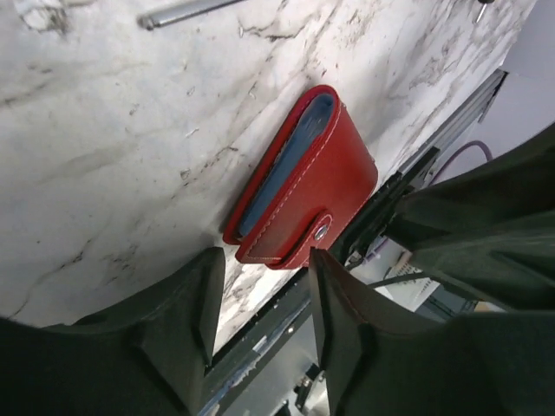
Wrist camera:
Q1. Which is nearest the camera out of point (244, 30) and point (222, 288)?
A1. Point (244, 30).

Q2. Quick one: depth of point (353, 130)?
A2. Roughly 14.9 centimetres.

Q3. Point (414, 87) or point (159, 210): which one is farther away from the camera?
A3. Point (414, 87).

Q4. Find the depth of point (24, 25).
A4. Roughly 5.8 centimetres.

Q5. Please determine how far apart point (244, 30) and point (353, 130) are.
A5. Roughly 7.0 centimetres.

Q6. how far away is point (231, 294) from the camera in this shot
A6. Roughly 19.5 centimetres.

